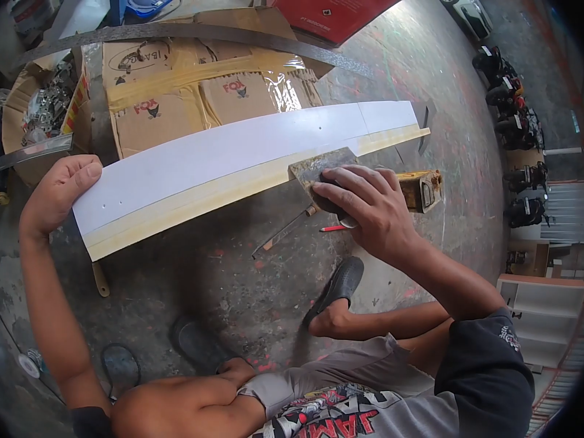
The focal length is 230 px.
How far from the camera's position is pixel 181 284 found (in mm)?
491

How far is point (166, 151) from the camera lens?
0.23 m

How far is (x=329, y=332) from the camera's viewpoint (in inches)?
22.72

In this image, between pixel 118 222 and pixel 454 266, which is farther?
pixel 454 266

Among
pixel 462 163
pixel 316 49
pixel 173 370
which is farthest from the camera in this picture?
pixel 462 163

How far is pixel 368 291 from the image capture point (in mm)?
818

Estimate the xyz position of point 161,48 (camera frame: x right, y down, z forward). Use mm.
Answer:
(-196, -265, 228)

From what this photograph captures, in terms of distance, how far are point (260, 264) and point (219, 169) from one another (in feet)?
1.24

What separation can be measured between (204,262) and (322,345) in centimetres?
51.3

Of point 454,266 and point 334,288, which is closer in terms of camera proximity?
point 454,266

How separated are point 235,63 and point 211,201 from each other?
0.734ft

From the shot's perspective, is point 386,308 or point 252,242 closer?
point 252,242

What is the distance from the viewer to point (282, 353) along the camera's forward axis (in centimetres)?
62.6

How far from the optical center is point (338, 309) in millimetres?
590

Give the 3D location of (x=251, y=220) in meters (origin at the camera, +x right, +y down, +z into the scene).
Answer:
(-0.105, 0.003, 0.576)

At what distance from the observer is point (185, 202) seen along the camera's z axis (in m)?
0.24

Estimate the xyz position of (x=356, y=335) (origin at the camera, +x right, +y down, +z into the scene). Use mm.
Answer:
(167, 294, 496)

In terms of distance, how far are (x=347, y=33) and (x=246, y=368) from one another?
3.029 ft

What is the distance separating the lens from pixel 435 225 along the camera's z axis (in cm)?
108.8

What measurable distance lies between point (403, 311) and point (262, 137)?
1.634 feet

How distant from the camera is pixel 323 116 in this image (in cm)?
33.6

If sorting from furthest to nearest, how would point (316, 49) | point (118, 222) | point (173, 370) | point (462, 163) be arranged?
point (462, 163)
point (173, 370)
point (316, 49)
point (118, 222)

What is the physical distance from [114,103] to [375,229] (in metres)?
0.38
